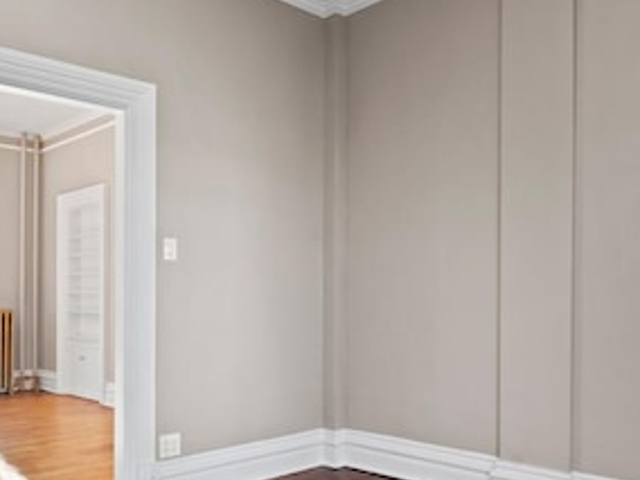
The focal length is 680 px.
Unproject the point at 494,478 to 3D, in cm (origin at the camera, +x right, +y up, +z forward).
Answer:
(91, -125, 336)

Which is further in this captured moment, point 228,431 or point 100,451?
point 100,451

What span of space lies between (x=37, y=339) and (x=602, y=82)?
6.96 m

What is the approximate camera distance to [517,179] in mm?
3484

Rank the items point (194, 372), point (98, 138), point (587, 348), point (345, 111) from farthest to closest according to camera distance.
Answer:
point (98, 138) > point (345, 111) > point (194, 372) > point (587, 348)

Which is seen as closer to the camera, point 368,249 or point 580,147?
point 580,147

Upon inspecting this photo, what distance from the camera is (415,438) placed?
3.88 meters

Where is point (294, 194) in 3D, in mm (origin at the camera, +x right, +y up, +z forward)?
(-156, 264, 4353)

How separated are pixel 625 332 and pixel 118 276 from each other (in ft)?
8.25

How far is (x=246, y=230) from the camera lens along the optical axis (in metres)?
4.08

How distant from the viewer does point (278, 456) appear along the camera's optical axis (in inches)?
158

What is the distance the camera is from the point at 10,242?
320 inches

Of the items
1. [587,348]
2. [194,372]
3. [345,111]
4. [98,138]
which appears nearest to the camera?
[587,348]

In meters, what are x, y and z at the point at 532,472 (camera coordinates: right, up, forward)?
(1.07, -1.16, 3.22)

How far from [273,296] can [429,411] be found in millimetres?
1178

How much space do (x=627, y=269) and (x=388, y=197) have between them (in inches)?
61.7

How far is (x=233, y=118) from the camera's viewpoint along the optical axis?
4.07m

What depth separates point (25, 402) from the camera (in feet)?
23.1

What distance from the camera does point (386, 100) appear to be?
4273 millimetres

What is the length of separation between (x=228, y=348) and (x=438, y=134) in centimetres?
173

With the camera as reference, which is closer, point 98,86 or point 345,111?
point 98,86

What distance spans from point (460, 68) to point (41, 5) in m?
2.13

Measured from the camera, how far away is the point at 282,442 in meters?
4.06
